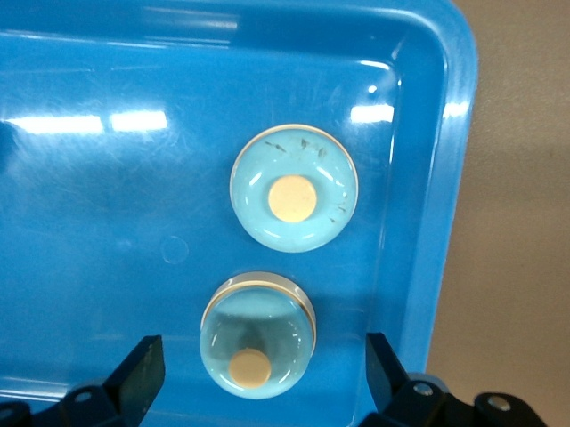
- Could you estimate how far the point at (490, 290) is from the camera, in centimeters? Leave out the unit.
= 19.3
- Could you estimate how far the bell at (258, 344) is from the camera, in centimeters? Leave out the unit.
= 16.2
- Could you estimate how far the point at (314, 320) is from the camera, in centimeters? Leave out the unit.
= 19.1
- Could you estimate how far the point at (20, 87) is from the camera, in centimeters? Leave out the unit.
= 17.9
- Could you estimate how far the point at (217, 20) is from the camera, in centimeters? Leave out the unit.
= 15.3
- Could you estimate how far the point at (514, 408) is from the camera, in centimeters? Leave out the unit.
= 9.2
